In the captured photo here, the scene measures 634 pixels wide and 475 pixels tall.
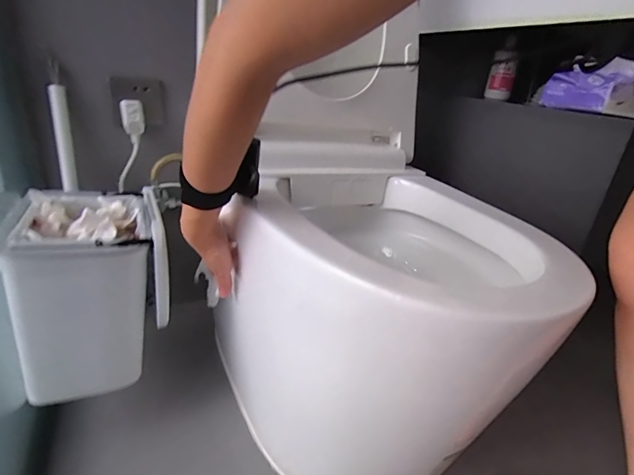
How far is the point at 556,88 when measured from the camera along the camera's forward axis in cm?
70.7

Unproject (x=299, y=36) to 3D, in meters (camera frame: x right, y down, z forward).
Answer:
(-0.011, -0.134, 0.245)

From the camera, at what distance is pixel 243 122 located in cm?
31.8

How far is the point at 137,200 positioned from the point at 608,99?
0.83m

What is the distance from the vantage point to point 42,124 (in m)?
0.80

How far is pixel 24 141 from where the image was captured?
2.664 ft

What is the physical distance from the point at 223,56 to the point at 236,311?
1.257 feet

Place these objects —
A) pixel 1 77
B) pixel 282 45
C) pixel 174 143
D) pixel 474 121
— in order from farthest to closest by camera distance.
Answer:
pixel 474 121, pixel 174 143, pixel 1 77, pixel 282 45

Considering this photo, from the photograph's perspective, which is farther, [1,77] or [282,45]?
[1,77]

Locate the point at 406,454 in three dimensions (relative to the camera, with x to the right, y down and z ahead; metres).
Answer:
(0.124, 0.300, 0.500)

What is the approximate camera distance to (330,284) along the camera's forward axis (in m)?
0.56

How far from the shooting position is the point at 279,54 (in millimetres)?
259

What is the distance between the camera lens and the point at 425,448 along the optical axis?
49.8 centimetres

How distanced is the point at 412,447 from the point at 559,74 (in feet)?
2.46

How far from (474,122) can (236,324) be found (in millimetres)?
927

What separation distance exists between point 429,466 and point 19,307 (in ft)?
1.77

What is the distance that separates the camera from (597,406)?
568 millimetres

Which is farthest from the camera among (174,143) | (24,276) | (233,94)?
(174,143)

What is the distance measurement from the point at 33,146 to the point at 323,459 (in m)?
0.87

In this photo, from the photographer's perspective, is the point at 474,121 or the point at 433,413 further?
the point at 474,121

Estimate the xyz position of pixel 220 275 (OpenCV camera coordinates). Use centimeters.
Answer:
(-12.6, 4.9, 49.0)

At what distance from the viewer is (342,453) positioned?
1.705ft

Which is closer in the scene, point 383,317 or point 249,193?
point 249,193
